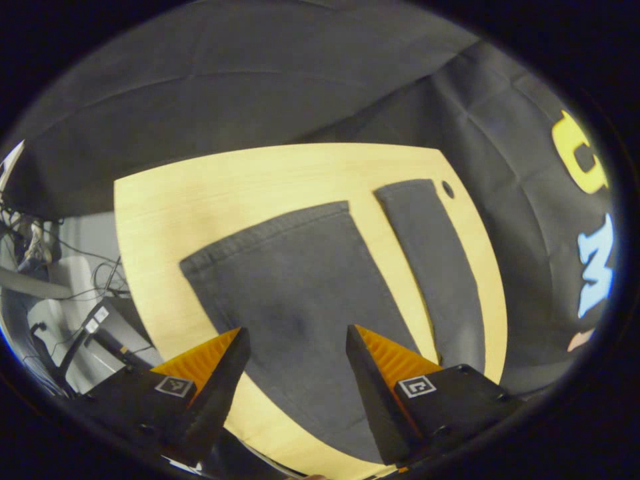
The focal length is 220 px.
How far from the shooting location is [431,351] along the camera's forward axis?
30.4cm

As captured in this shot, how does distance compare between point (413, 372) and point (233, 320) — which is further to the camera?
point (233, 320)

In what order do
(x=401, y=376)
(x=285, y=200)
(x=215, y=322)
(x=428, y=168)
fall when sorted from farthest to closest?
(x=428, y=168) > (x=285, y=200) > (x=215, y=322) > (x=401, y=376)

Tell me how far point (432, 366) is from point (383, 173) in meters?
0.358

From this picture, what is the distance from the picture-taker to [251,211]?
24.6 cm

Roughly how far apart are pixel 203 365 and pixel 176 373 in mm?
16

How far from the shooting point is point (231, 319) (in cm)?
19.7

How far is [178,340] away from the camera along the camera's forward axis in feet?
0.538

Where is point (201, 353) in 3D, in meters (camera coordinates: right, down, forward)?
(-0.063, 0.072, 0.089)

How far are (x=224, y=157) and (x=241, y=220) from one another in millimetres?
110

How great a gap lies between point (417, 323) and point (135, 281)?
0.404 m

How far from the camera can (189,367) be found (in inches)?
2.83

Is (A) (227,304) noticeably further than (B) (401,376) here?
Yes

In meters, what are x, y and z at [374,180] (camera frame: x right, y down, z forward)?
(0.095, -0.116, 0.346)

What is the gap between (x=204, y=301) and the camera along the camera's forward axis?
191 millimetres

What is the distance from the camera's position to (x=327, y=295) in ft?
0.838

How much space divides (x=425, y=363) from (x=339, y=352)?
0.572ft

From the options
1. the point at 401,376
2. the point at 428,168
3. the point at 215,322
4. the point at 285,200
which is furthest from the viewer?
the point at 428,168

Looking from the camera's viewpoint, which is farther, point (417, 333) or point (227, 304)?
point (417, 333)

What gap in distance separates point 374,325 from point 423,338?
0.406ft

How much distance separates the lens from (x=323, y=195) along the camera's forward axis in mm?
294

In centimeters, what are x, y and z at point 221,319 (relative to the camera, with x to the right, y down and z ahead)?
(-10.2, 9.6, 19.3)

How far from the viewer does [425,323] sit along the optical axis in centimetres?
31.2
